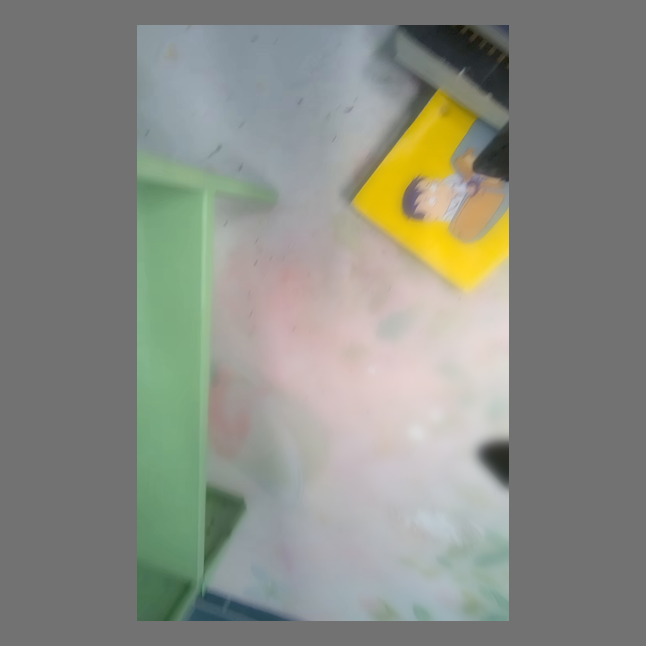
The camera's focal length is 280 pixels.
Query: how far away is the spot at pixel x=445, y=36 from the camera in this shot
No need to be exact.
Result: 8 inches
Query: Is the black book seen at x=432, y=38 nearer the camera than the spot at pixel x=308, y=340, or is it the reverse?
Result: the black book seen at x=432, y=38
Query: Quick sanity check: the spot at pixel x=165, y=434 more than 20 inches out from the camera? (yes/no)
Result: no
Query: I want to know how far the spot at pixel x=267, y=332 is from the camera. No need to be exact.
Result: 15 inches
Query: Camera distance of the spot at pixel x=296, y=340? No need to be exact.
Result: 15 inches
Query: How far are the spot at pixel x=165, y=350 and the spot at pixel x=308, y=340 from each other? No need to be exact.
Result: 6 inches
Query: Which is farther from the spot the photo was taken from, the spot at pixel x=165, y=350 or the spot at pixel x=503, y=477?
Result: the spot at pixel x=165, y=350
